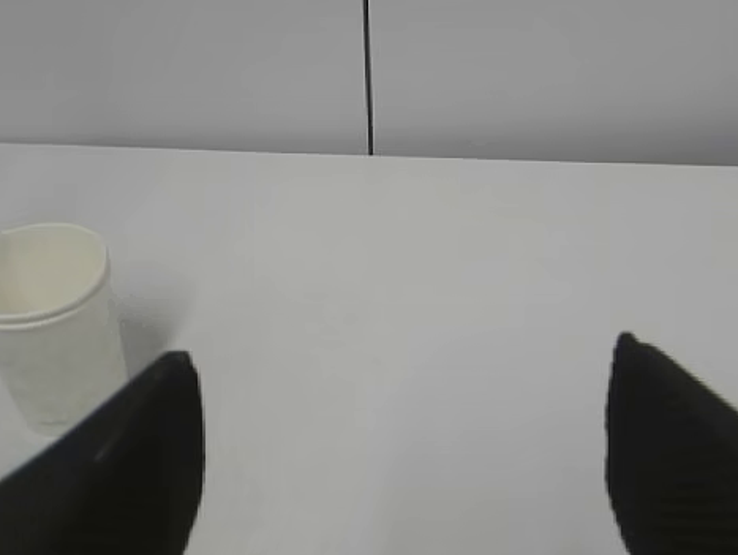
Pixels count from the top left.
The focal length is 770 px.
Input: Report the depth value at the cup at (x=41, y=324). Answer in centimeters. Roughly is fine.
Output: approx. 35 cm
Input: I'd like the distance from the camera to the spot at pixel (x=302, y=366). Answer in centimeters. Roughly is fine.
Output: approx. 44 cm
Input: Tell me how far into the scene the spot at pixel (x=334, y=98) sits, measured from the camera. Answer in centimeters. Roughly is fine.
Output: approx. 63 cm
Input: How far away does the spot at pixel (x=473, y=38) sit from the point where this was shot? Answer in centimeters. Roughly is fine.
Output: approx. 59 cm
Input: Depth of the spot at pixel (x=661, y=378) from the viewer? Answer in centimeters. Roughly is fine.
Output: approx. 10 cm
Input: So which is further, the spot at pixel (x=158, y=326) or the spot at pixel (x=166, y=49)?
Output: the spot at pixel (x=166, y=49)
